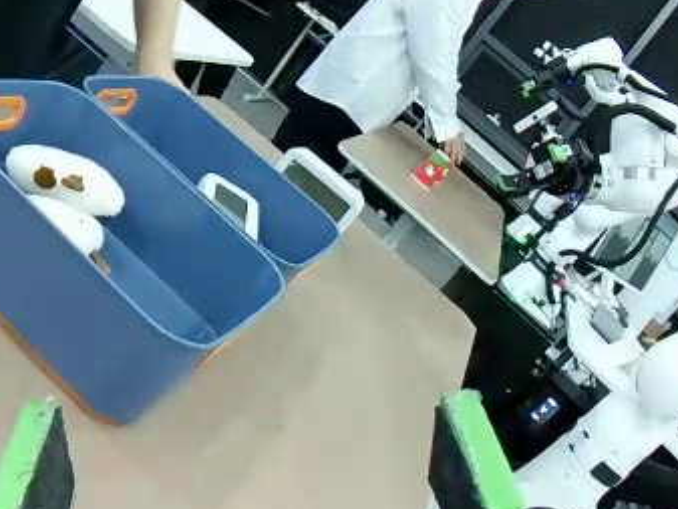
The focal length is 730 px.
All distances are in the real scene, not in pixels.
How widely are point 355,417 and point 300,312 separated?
0.142 meters

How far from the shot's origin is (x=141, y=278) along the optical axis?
625 mm

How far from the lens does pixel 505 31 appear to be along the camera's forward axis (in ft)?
13.944

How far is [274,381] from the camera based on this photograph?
0.659m

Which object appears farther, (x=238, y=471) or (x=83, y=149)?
(x=83, y=149)

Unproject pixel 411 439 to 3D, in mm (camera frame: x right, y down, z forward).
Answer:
(78, 192, 744)

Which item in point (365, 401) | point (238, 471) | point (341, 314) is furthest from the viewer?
point (341, 314)

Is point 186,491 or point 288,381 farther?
point 288,381

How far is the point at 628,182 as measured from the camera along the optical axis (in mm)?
1176

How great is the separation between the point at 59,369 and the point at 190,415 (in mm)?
118

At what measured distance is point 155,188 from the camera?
24.57 inches

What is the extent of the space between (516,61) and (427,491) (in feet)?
12.862

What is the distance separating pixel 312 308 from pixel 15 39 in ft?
1.493

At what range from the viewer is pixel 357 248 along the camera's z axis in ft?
3.524

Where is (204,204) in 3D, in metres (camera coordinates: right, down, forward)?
(-0.115, -0.043, 0.614)

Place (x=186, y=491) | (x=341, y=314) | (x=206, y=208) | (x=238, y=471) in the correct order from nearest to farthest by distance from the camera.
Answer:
(x=186, y=491) < (x=238, y=471) < (x=206, y=208) < (x=341, y=314)

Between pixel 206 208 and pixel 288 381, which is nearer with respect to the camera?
pixel 206 208

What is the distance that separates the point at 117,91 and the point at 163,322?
0.281 meters

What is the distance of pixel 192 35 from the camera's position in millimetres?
1573

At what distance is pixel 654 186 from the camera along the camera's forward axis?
3.878 feet

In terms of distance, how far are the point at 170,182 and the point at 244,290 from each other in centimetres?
11.5

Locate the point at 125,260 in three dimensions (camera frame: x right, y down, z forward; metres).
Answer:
(-0.189, 0.006, 0.631)

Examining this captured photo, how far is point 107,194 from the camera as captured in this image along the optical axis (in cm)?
56.1
